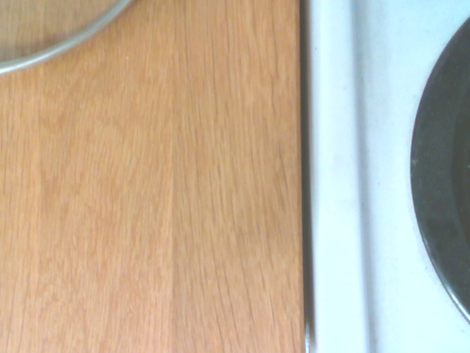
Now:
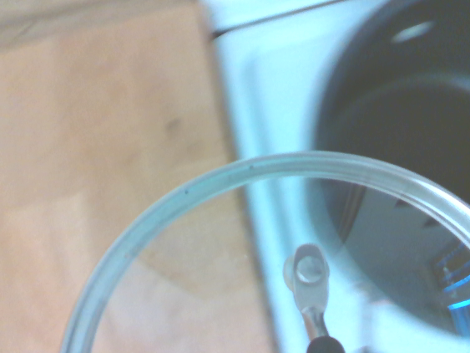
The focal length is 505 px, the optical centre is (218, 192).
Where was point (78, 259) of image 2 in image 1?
out of view
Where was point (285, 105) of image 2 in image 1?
out of view
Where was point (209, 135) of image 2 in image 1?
out of view
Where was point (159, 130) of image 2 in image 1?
out of view
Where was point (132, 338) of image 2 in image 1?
out of view
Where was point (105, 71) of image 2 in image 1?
out of view
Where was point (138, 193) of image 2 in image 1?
out of view
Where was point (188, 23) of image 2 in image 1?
out of view
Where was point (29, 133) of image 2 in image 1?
out of view
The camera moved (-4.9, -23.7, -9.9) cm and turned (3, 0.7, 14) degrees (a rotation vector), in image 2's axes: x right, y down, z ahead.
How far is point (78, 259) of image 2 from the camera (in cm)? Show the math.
Match in image 1: out of view, so can't triangulate
Depth by eye ≈ 32.8 cm
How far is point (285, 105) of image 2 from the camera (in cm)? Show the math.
Match in image 1: out of view, so can't triangulate
Depth by eye ≈ 34.5 cm
